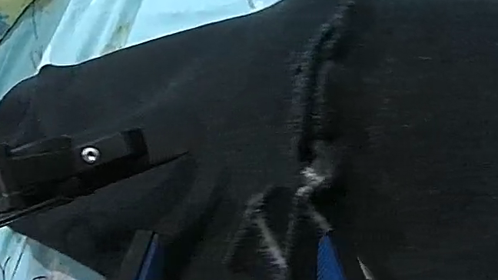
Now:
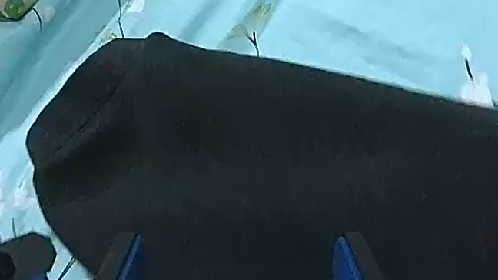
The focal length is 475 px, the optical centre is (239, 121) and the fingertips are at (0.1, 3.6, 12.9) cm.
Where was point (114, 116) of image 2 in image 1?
[27, 128]
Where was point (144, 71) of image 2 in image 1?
[38, 91]
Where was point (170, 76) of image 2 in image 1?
[55, 88]
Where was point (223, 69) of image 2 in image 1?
[89, 70]
